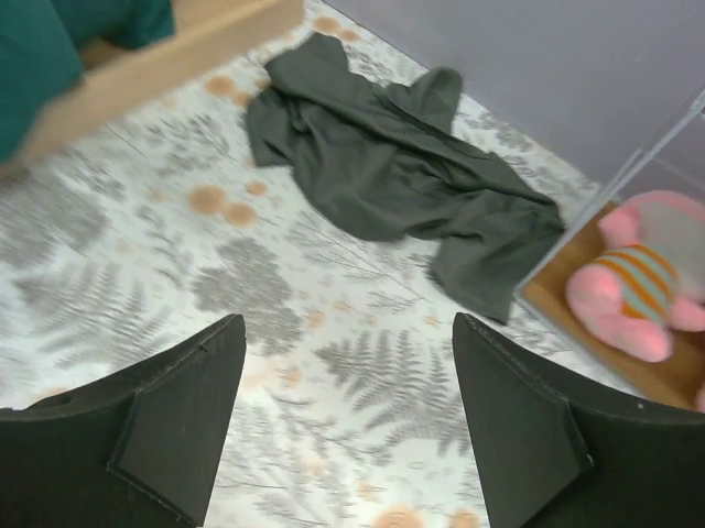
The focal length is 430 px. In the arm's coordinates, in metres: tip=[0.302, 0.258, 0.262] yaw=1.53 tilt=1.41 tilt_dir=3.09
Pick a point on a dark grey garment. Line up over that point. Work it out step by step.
Dark grey garment: pixel (397, 165)
Going straight down, the gripper lands at: (329, 441)
Gap right in the picture ≈ 0.065 m
Gap up in the picture ≈ 0.290 m
Picture right, in the arm's axes = (cos(yaw), sin(yaw)) = (cos(1.53), sin(1.53)) = (0.041, 0.999)
Picture up, in the arm's axes = (-sin(yaw), cos(yaw)) = (-0.999, 0.041)
Move = gap right × picture right + gap up × picture up = 0.065 × (0.041, 0.999) + 0.290 × (-0.999, 0.041) = (-0.287, 0.077) m
Goal = tip + move = (0.302, 0.258) + (-0.287, 0.077) = (0.015, 0.335) m
Length of the move = √((-0.287)² + 0.077²) = 0.297 m
Lined up before the move (within 0.02 m)? 0.297 ≥ 0.02, so no
